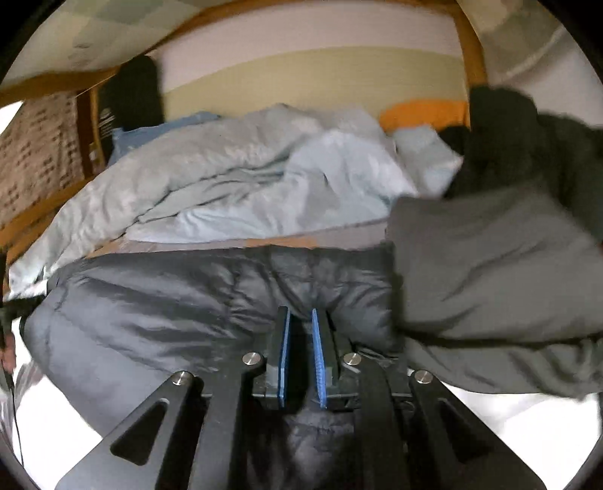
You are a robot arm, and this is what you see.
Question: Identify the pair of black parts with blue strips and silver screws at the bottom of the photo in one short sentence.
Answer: They are the two fingers of a gripper.

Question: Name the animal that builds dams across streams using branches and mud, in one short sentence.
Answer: The beaver builds dams from branches and mud.

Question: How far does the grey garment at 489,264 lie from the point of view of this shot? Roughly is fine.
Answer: 0.13 metres.

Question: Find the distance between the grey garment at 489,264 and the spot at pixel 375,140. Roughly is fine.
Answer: 0.38 metres.

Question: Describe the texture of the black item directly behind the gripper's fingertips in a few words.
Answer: Smooth, slightly shiny, puffy and wrinkled

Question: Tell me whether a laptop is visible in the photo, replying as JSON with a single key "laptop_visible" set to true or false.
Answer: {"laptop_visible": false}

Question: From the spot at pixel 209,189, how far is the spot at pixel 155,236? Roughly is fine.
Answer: 0.19 metres.

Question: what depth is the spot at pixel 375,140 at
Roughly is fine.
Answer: 0.42 metres.

